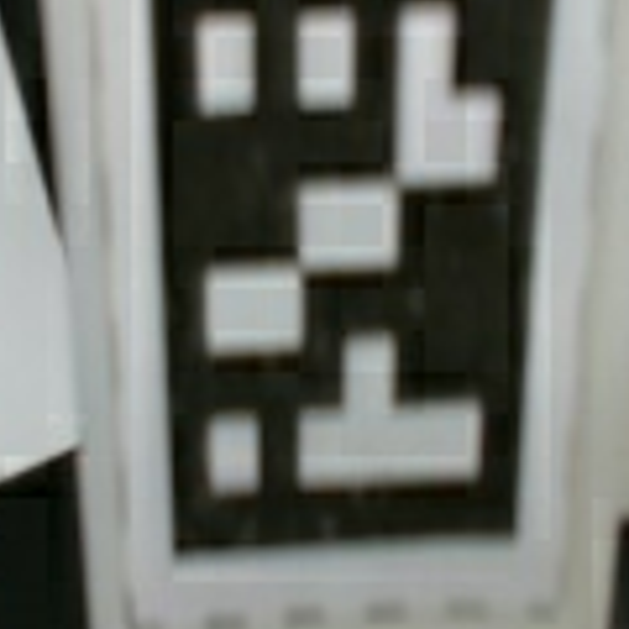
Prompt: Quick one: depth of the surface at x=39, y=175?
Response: 146 millimeters

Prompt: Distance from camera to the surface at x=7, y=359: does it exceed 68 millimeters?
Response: yes

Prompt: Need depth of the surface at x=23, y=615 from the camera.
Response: 169 millimeters

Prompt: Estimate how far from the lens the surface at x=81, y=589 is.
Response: 166 millimeters

